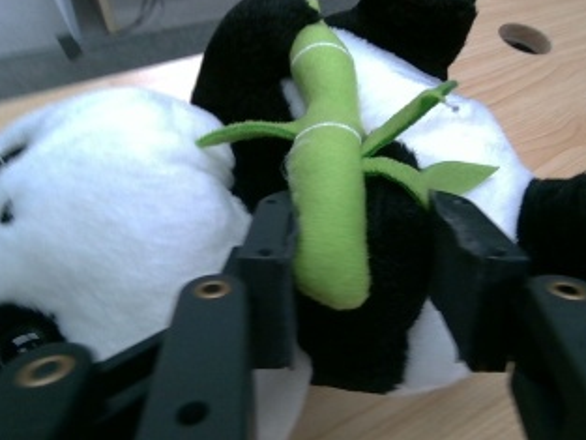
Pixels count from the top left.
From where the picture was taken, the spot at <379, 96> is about 12.9 cm away.
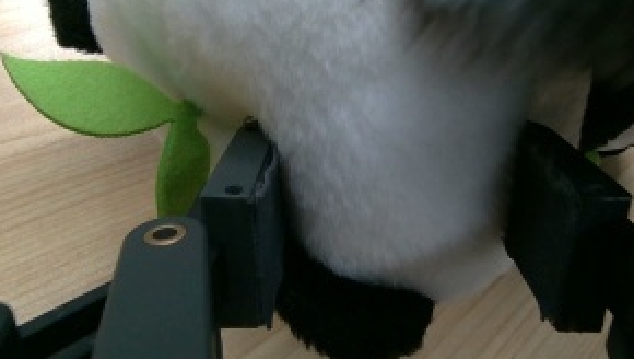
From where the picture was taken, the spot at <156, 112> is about 12.2 cm away.
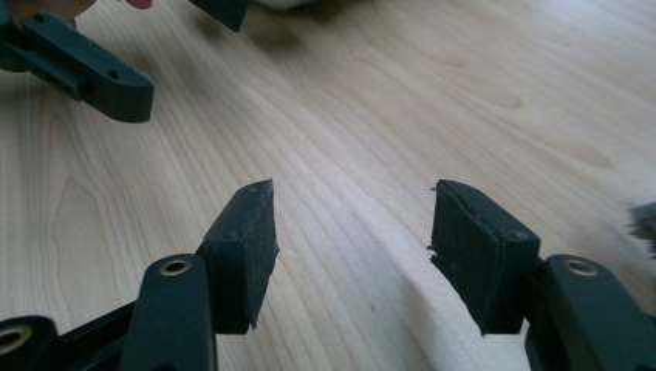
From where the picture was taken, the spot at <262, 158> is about 17.3 cm away.
